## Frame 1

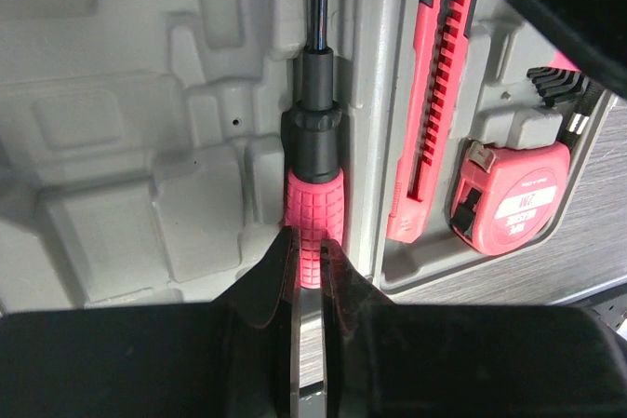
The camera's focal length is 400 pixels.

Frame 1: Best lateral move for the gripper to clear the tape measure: left.
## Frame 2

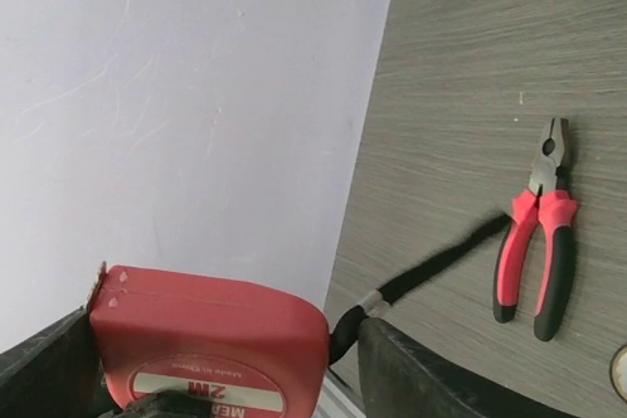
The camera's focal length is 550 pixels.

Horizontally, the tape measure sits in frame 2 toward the left.
